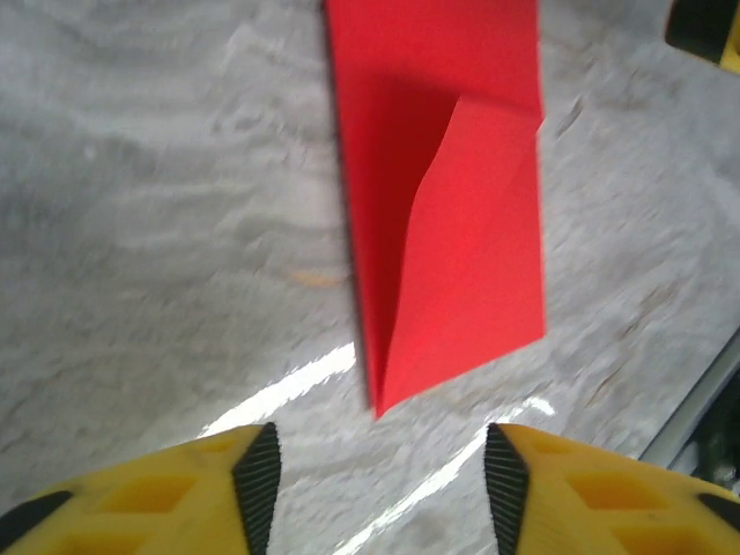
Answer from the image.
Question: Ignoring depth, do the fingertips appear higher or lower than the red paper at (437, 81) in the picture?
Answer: The fingertips are lower in the picture.

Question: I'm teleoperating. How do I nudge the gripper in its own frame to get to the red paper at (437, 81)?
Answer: Go 1.7 centimeters right, 6.6 centimeters up and 8.8 centimeters forward.

